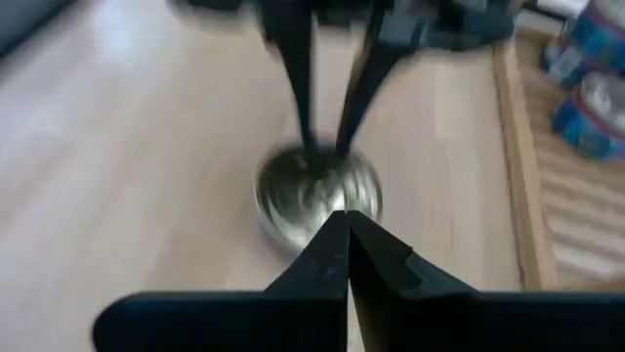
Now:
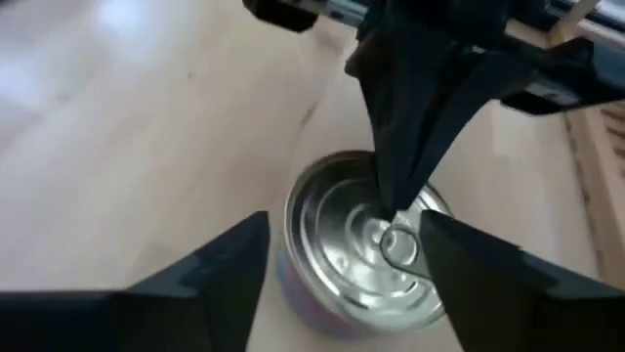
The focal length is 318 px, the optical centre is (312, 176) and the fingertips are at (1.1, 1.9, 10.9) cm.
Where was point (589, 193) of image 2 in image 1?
[511, 177]
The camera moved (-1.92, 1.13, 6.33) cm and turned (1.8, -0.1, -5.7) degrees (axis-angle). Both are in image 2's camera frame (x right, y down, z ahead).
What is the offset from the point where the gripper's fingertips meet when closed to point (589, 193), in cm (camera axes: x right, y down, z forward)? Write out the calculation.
Same point in image 1: (511, 177)
Lens distortion: small
Corrected for the turn = (511, 177) rotated by (-1.8, 0.1, 5.7) degrees = (511, 207)
Parallax in x = 511 - 589 = -78 px
Pixels from centre = 511 - 312 = 199 px
Depth = (focal length · move right - pixels from centre · move ahead) / parallax = (318 · (-1.92) - 199 · 6.33) / (-78) = (-610.56 - 1259.67) / (-78) = -1870.23 / (-78) = 24.0 cm
Right of the camera ≈ 21.2 cm
Down from the camera ≈ 1.3 cm
Offset = (right, down, depth) - fingertips = (21.2, 1.3, 24.0) - (1.1, 1.9, 10.9) = (20.1, -0.6, 13.1) cm
Between the fingers? no
